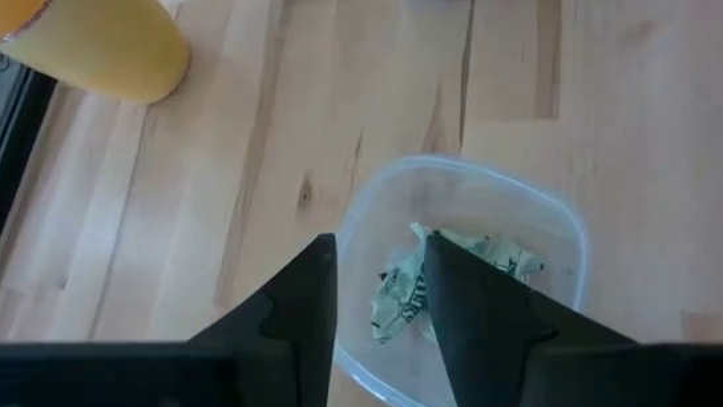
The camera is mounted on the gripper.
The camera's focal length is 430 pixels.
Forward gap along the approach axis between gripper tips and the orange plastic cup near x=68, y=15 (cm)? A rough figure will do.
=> 15
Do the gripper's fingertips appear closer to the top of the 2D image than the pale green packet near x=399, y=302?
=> yes
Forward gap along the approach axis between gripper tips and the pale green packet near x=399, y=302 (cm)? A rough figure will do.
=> 7
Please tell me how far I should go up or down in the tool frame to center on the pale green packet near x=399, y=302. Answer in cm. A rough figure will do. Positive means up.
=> -6
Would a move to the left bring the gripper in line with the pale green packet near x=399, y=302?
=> no
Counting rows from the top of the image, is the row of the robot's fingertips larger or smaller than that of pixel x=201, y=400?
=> smaller
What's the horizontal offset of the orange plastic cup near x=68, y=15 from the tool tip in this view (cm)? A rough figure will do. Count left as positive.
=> 16
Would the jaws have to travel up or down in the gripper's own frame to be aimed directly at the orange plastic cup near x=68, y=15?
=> up
